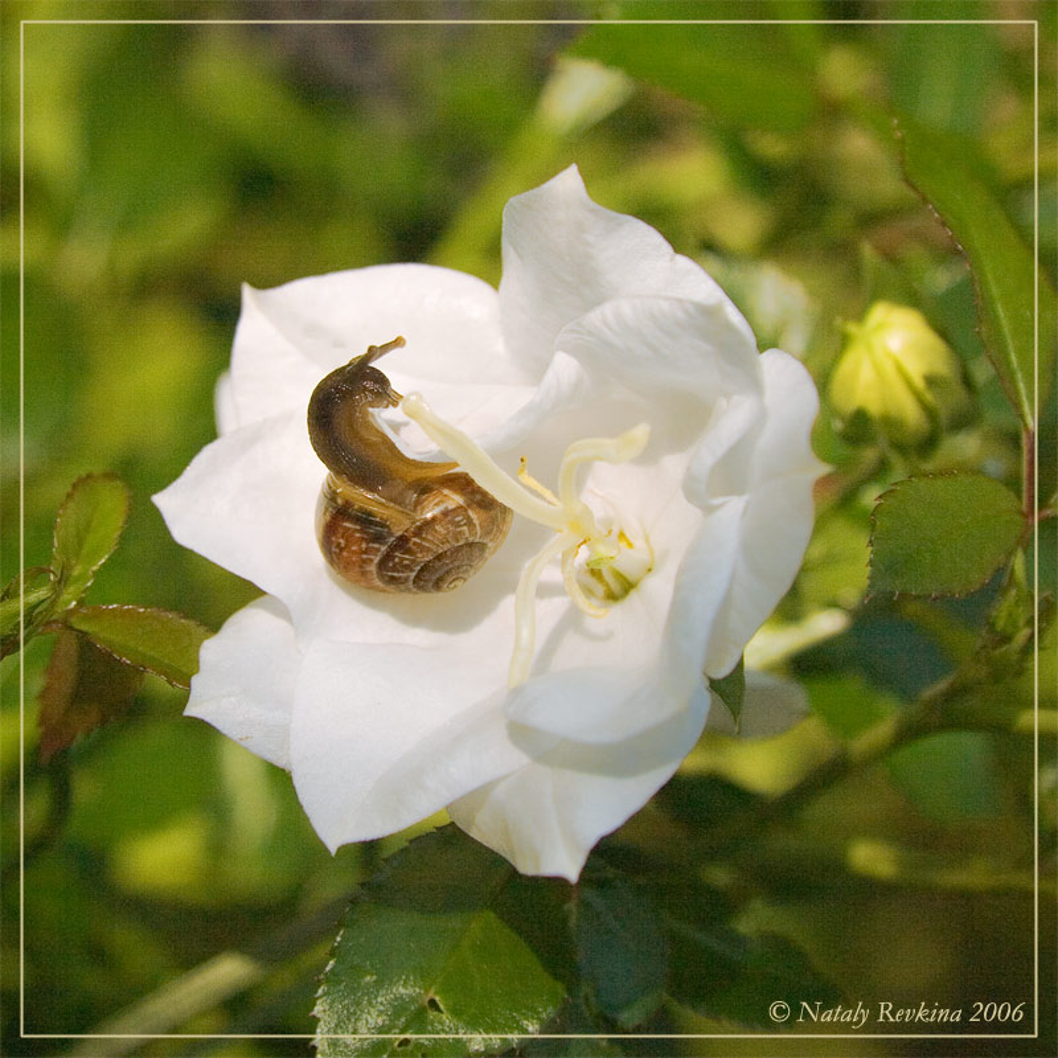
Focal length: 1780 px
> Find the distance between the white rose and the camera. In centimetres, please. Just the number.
15.6
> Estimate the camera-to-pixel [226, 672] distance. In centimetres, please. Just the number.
15.0
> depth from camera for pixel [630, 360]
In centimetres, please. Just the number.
14.8
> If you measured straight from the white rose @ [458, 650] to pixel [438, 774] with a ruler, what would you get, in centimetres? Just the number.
1.7
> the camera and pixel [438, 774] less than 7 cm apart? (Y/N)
N
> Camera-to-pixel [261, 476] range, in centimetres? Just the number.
15.7
